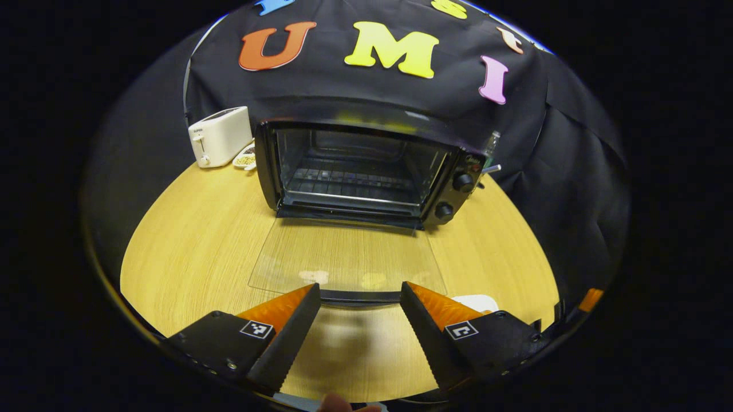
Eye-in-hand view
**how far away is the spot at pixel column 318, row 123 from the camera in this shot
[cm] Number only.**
18.8

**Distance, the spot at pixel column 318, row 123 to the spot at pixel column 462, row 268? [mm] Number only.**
329

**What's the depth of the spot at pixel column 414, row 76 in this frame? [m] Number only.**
0.468

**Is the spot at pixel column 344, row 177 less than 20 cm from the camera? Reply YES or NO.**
NO.

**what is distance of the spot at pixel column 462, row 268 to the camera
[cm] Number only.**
26.8

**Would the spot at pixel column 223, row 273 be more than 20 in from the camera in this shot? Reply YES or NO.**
NO.

